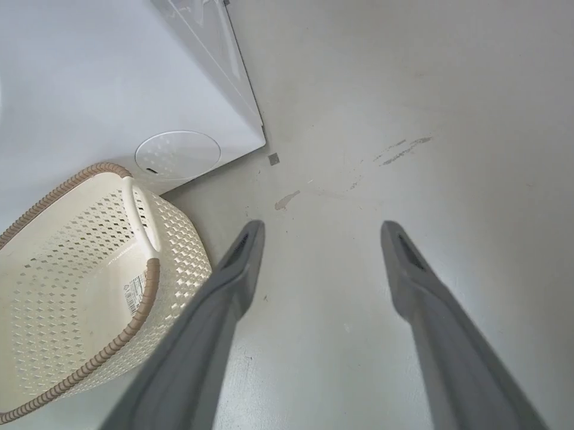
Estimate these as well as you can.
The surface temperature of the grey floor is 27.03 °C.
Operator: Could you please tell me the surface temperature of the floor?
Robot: The surface temperature of the floor is 27.03 °C.
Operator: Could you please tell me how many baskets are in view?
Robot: One basket.
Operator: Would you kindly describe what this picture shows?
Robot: A cream perforated basket with a brown wrapped rim sits on a scuffed grey floor beside a white appliance, with two dark gripper fingers reaching in from the bottom edge.
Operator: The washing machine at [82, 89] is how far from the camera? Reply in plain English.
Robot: From where the picture was taken, the washing machine at [82, 89] is about 30 cm away.
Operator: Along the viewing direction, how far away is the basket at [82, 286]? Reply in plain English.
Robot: From where the picture was taken, the basket at [82, 286] is about 52 cm away.
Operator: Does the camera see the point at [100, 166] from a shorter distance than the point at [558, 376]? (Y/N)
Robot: N
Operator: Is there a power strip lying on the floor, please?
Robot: No, there is no power strip on the floor.
